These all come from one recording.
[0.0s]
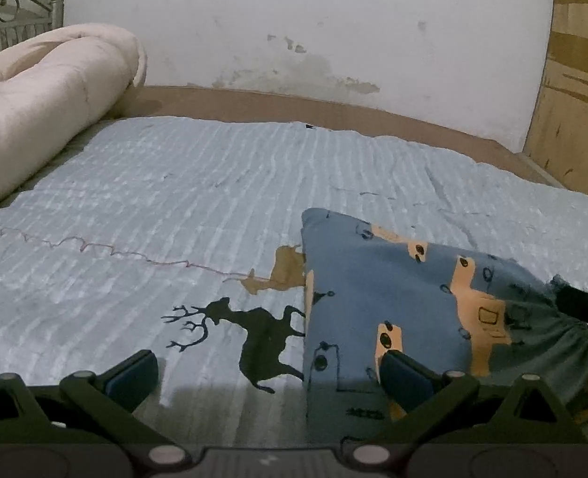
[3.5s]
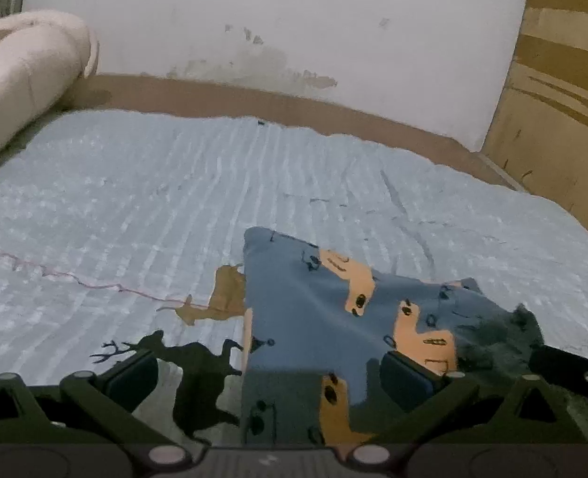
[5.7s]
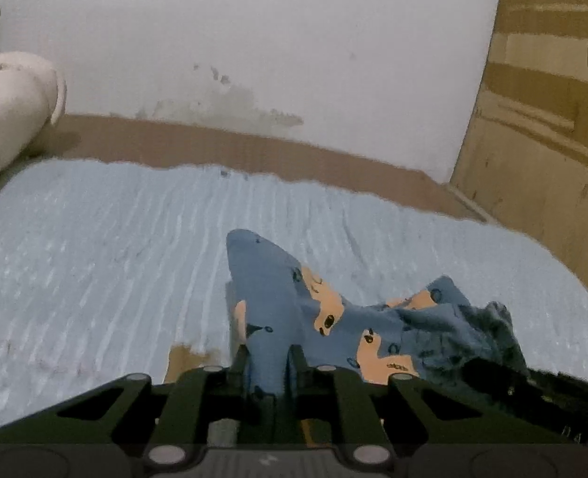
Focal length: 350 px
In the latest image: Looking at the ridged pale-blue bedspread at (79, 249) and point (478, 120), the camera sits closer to the ridged pale-blue bedspread at (79, 249).
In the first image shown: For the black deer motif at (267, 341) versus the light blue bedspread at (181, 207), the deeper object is the light blue bedspread.
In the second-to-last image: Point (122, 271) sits 9.2 inches from the camera.
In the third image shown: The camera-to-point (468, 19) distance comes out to 48.0 inches.
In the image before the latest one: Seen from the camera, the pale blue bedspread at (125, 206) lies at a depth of 12.5 inches.
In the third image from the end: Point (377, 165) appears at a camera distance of 20.8 inches.
